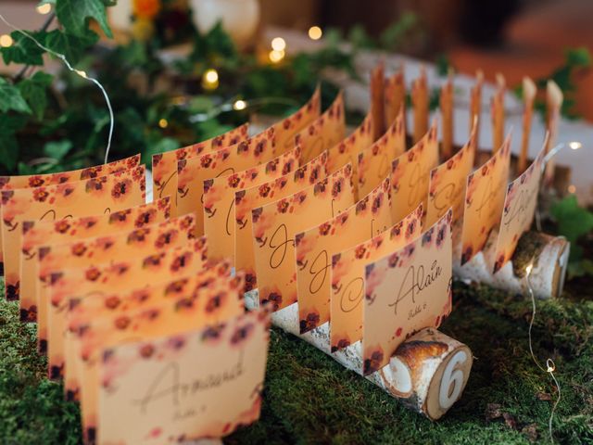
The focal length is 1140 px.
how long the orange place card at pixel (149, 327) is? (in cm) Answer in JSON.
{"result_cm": 9.2}
